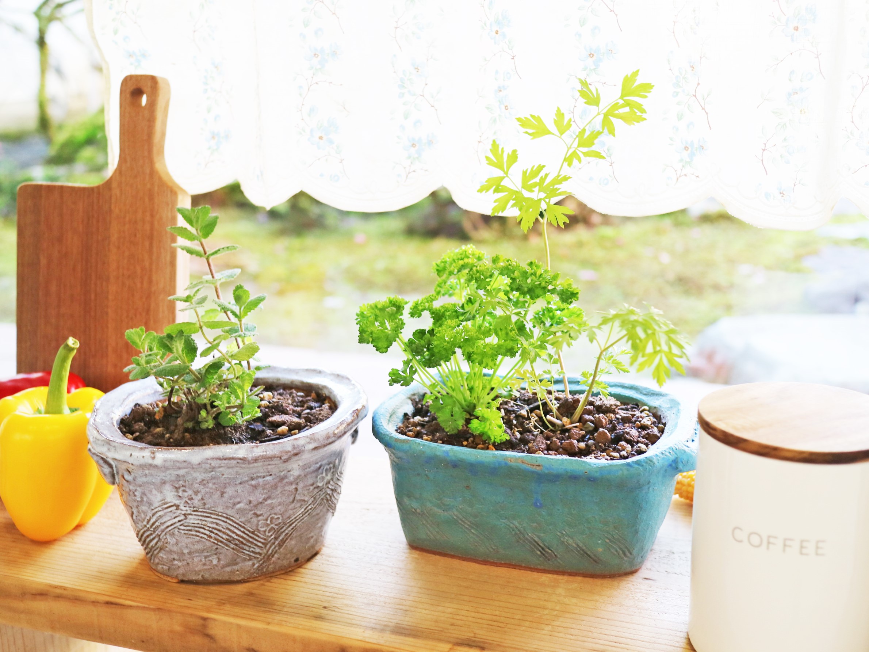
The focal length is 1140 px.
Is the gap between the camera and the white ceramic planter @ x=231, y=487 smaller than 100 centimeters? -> yes
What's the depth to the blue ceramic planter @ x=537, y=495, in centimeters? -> approximately 74.5 centimeters
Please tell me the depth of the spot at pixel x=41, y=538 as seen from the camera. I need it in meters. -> approximately 0.818 meters
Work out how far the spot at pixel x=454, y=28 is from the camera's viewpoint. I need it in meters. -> approximately 0.893 meters
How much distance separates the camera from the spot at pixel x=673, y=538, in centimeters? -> approximately 82.3 centimeters
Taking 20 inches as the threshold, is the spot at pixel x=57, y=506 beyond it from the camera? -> yes
